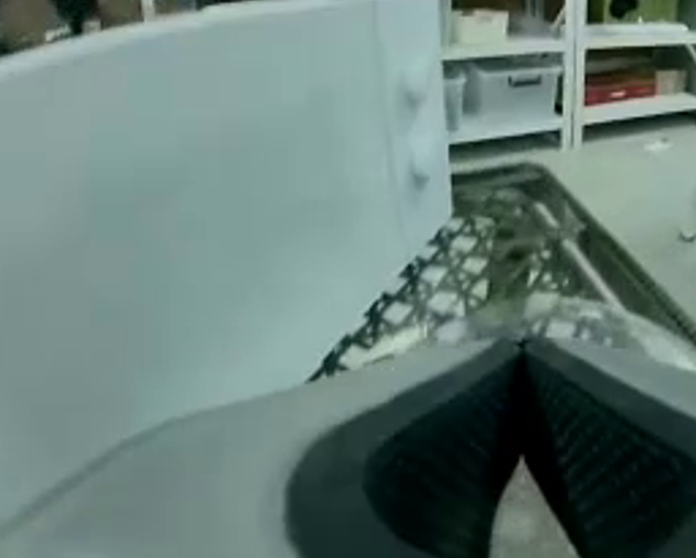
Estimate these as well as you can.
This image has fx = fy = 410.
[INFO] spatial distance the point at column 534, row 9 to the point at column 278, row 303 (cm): 247.0
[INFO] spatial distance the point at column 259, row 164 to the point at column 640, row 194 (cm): 174.9
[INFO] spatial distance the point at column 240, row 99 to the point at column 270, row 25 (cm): 4.6
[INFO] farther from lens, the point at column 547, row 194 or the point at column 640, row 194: point at column 640, row 194
